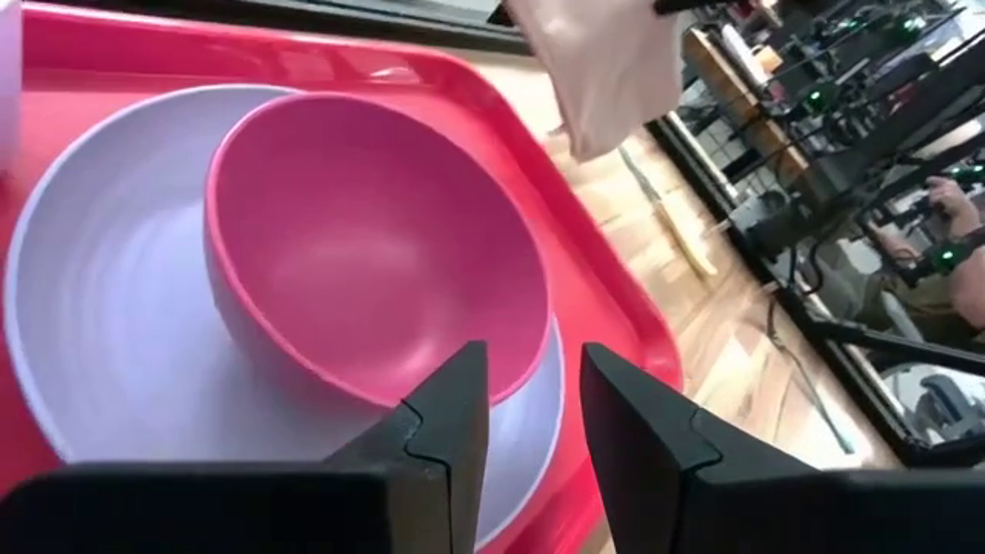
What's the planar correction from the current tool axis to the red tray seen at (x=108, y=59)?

0.207 m to the left / 0.076 m up.

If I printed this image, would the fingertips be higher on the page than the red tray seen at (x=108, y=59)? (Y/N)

N.

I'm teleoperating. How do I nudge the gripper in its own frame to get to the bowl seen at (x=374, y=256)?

0.073 m to the left / 0.020 m down / 0.149 m forward.

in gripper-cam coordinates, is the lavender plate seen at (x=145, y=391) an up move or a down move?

Down.

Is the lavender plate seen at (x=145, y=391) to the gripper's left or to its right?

Left.

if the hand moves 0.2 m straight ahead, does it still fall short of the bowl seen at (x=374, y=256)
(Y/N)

N.

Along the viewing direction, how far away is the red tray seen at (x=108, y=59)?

0.250 m.

